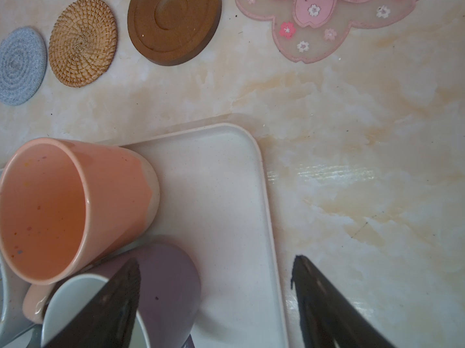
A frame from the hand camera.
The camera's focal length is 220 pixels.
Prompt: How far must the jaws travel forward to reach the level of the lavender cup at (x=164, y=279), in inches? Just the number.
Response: 1.6

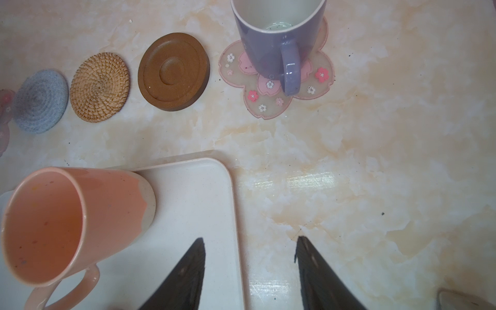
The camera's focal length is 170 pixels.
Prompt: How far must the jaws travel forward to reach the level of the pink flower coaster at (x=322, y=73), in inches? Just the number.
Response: 7.0

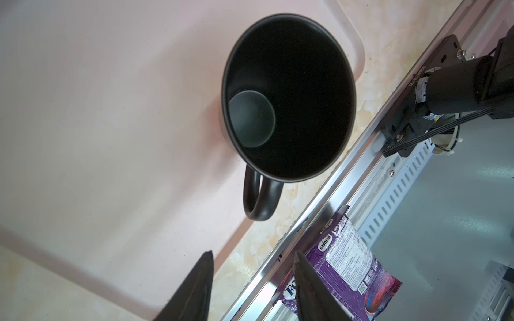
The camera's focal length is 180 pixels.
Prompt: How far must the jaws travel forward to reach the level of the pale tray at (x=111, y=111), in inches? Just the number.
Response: 3.9

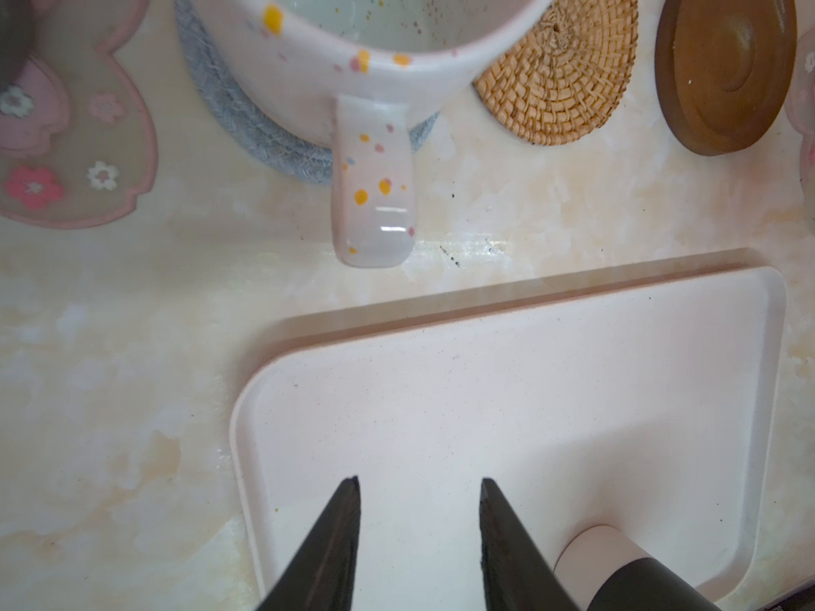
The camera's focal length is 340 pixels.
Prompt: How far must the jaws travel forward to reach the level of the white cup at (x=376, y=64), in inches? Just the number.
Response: 0.4

